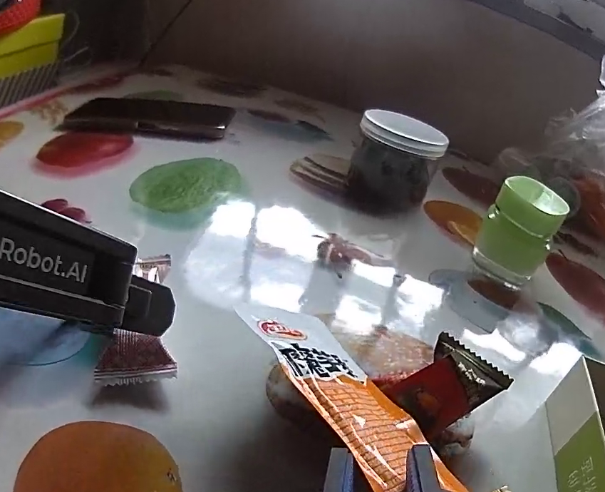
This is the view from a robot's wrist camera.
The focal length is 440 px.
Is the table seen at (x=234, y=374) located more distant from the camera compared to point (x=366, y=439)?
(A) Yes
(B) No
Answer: (A)
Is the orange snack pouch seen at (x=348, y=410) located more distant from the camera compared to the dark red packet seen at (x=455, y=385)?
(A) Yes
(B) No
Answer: (B)
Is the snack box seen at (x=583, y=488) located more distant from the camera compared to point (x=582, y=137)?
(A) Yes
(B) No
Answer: (B)
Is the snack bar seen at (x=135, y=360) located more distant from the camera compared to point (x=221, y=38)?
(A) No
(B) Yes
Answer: (A)
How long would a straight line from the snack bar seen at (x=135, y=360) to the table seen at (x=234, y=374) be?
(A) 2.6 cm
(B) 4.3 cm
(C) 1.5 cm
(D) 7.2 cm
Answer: (B)
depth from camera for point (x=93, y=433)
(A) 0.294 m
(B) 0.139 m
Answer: (B)
